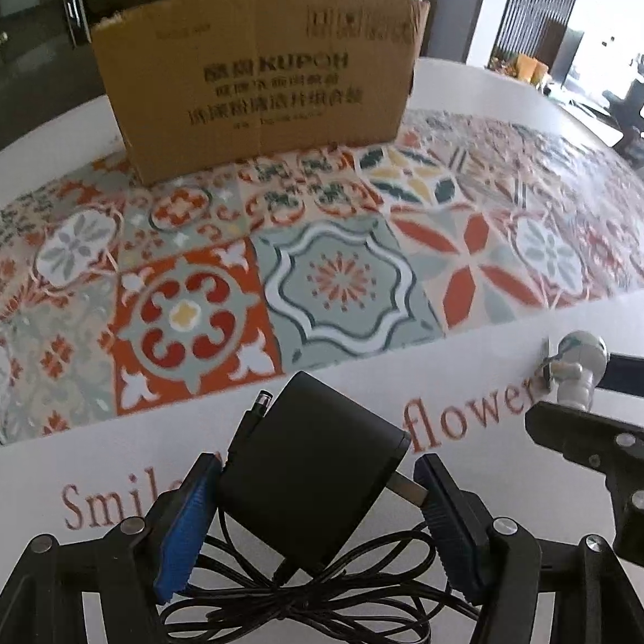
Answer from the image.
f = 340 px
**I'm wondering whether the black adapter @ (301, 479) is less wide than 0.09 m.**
Yes.

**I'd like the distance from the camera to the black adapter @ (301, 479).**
It's 9.5 cm away.

